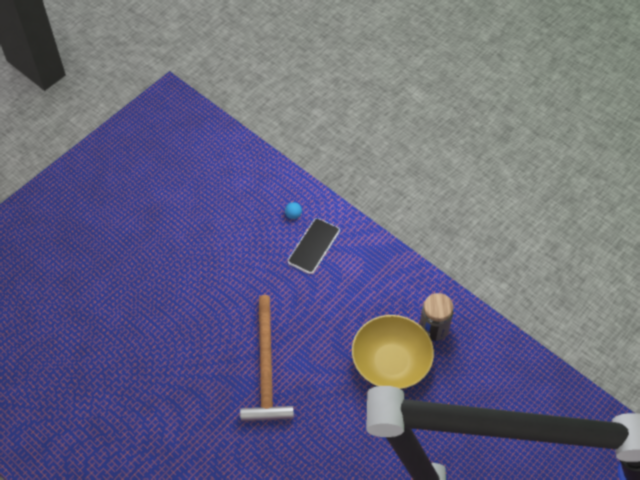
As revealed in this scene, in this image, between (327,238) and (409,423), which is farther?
(327,238)

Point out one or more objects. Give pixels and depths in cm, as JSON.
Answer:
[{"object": "phone", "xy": [313, 246], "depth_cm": 237.8}, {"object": "jar", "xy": [437, 316], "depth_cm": 217.3}]

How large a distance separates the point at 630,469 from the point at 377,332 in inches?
25.50

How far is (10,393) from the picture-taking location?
7.186 feet

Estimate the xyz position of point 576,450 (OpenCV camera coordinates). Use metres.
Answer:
(0.533, 0.437, 2.130)

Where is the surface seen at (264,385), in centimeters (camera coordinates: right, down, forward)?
(-11.8, 30.9, 217.6)

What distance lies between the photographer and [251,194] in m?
2.464

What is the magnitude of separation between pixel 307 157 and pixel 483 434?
1.991m

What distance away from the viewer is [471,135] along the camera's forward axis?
11.847 feet

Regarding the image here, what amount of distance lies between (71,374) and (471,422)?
3.127 ft

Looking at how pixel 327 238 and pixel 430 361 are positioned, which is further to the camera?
pixel 327 238

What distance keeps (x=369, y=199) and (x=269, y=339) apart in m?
1.309

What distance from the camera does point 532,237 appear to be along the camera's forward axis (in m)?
3.390

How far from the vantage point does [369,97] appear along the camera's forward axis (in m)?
3.699

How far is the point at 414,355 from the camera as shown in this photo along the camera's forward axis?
7.330 feet

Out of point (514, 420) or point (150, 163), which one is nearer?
point (514, 420)

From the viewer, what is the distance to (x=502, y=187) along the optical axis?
3495 mm

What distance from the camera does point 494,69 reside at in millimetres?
3772
